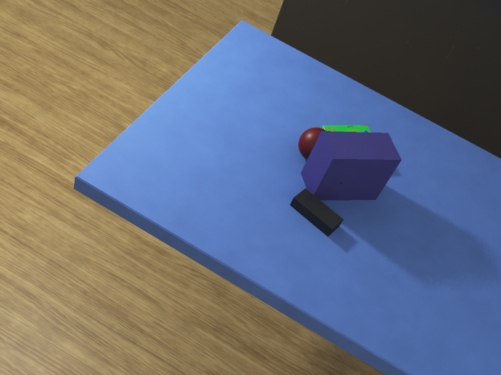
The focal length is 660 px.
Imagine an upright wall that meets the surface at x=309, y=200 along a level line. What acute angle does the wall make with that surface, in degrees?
90
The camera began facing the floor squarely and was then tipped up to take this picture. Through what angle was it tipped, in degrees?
44
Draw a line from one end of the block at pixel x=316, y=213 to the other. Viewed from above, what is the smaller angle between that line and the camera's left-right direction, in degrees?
40
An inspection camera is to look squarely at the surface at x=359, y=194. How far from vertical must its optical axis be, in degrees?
90
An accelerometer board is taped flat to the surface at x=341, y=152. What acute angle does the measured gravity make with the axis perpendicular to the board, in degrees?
0
